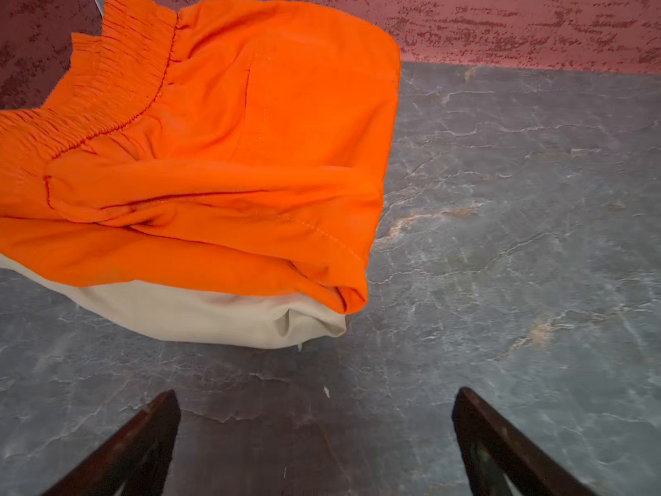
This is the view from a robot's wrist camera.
<question>i need the depth for the surface at (103, 361)</question>
<answer>about 16.0 centimeters</answer>
<question>Depth estimate for the surface at (548, 475), please.</question>
<answer>about 6.3 centimeters</answer>
<question>So how far away from us is the surface at (136, 230) in this picture?</question>
<answer>about 16.8 centimeters</answer>
<question>the depth at the surface at (413, 241)?</question>
<answer>about 22.2 centimeters</answer>
<question>the depth at the surface at (511, 120)?</question>
<answer>about 32.1 centimeters</answer>
<question>What's the camera depth reading for the surface at (510, 264)?</question>
<answer>about 21.6 centimeters</answer>
